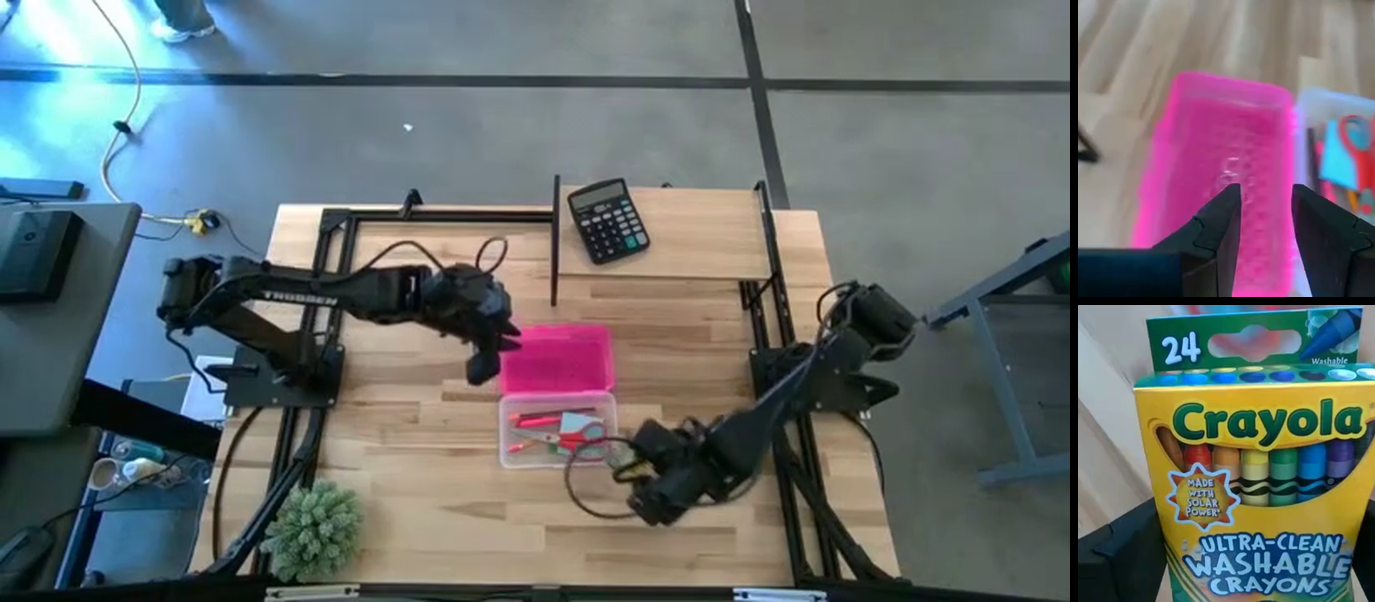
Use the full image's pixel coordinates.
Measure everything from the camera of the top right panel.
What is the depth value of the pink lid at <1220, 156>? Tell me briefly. The range from the camera to the pink lid at <1220, 156> is 0.289 meters.
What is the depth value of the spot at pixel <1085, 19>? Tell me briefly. The range from the camera to the spot at pixel <1085, 19> is 0.358 meters.
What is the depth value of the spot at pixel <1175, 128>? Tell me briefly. The range from the camera to the spot at pixel <1175, 128> is 0.299 meters.
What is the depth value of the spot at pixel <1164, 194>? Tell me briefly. The range from the camera to the spot at pixel <1164, 194> is 0.268 meters.
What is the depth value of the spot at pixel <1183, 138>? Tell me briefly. The range from the camera to the spot at pixel <1183, 138> is 0.295 meters.
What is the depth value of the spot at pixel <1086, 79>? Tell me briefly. The range from the camera to the spot at pixel <1086, 79> is 0.317 meters.
